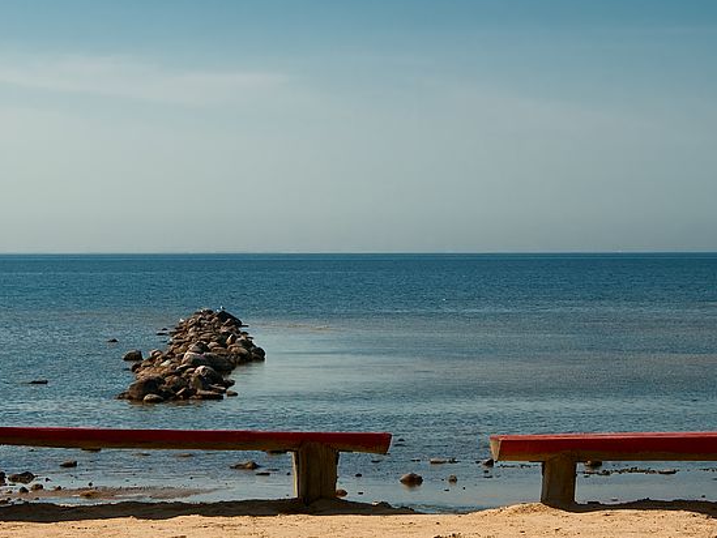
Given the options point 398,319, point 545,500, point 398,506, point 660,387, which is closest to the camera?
point 545,500

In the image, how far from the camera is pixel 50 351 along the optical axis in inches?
1789

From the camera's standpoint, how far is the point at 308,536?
898cm

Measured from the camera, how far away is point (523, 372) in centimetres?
3437

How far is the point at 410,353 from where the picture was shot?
41878mm

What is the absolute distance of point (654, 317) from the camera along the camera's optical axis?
66.5 metres

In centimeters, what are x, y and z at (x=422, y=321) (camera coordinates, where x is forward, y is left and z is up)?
(6277, -329, -273)

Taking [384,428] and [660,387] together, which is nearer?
[384,428]

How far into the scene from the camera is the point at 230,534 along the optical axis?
9.12 meters

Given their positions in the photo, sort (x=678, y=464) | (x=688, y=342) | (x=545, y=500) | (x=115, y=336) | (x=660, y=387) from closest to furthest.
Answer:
(x=545, y=500) < (x=678, y=464) < (x=660, y=387) < (x=688, y=342) < (x=115, y=336)

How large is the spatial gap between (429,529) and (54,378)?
27.8 meters

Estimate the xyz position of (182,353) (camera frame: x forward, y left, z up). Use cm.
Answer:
(4007, 572, -275)

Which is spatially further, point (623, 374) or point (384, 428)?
point (623, 374)

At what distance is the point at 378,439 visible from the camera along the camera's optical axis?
1035 cm

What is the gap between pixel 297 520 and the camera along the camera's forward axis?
9.65 m

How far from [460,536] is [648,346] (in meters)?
37.1

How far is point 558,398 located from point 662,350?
15.9m

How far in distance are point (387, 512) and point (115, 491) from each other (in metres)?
7.44

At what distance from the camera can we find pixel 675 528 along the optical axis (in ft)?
29.0

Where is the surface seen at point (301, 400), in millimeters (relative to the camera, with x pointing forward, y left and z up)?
(28912, 1352, -3101)

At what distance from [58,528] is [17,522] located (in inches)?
23.1

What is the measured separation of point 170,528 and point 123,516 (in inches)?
35.1

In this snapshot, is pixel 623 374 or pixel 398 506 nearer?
pixel 398 506
